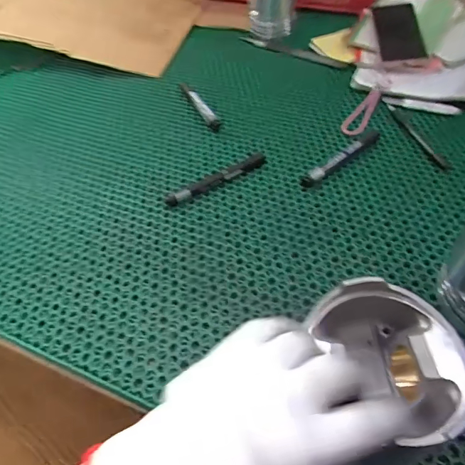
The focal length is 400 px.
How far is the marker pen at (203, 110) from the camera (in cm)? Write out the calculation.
Opposite edges: (180, 85), (219, 128)
Actual size across the line of sight ~ 9.4 cm
Apparent size = sqrt((219 - 180)**2 + (128 - 85)**2) = 58 px
Distance from the camera = focal length * actual size / apparent size = 400 * 9.4 / 58 = 64.8 cm
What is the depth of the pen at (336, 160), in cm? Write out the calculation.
Opposite edges: (301, 186), (378, 132)
Actual size across the line of sight ~ 12.6 cm
Apparent size = sqrt((378 - 301)**2 + (186 - 132)**2) = 94 px
Distance from the camera = focal length * actual size / apparent size = 400 * 12.6 / 94 = 53.6 cm
